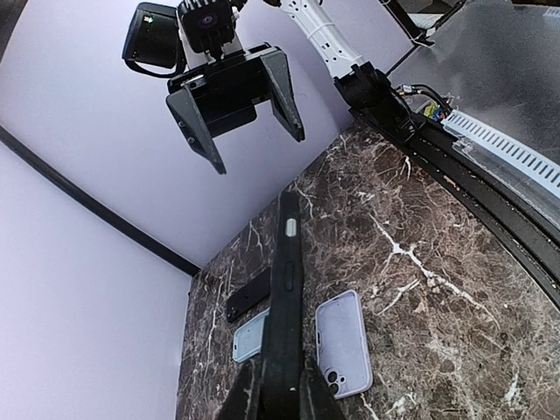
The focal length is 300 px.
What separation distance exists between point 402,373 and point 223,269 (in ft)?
1.922

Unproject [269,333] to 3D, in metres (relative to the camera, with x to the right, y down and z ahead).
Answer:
(-0.001, 0.039, 0.090)

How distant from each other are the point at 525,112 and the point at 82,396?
95.1cm

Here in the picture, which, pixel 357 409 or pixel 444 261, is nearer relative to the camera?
pixel 357 409

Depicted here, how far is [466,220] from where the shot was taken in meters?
0.333

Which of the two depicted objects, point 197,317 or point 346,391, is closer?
point 346,391

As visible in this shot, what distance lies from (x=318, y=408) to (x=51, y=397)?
0.656 m

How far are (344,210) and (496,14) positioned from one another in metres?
0.621

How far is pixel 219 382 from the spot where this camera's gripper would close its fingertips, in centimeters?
52.2

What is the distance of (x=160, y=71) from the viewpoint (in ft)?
2.162

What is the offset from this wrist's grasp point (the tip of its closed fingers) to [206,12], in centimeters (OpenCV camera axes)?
(-4.9, -19.0, 8.0)

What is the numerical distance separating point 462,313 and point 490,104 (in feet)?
1.136

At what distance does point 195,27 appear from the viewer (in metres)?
0.181

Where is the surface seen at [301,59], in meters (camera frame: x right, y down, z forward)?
(0.072, -0.385, 0.698)

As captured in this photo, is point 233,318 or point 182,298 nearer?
point 233,318

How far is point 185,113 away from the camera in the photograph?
0.220 meters

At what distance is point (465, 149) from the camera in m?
0.384

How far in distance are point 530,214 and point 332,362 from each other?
0.315 metres

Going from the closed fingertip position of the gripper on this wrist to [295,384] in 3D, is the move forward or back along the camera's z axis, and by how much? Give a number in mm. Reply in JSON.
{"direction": "back", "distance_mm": 19}

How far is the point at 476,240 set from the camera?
0.306 m

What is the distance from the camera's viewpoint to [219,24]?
188 mm

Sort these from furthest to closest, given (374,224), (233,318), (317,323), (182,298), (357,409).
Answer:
(182,298), (233,318), (374,224), (317,323), (357,409)

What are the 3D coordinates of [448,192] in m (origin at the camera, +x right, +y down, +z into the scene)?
(0.252, -0.026, 0.380)

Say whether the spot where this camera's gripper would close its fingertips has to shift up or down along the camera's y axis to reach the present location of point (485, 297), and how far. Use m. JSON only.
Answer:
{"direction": "down", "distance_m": 0.039}

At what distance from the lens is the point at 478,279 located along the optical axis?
27.8cm

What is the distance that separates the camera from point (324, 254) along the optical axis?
523 mm

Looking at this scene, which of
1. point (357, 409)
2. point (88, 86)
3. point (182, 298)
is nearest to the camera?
point (357, 409)
